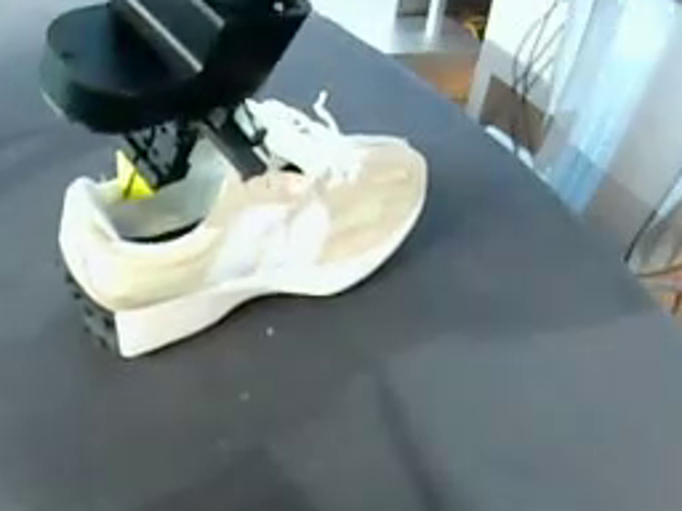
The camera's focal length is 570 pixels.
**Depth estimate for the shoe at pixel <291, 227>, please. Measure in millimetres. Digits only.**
375

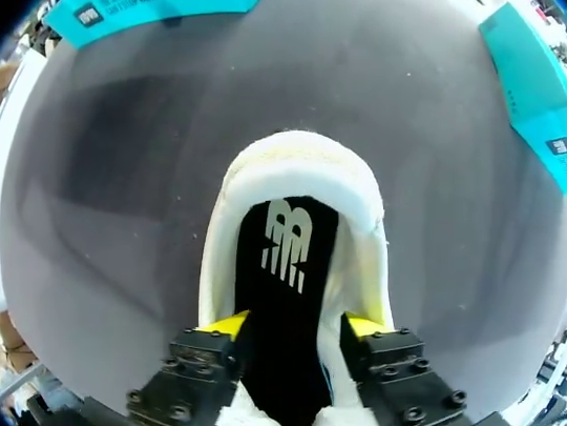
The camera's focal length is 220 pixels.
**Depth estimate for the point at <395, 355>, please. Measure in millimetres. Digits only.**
62

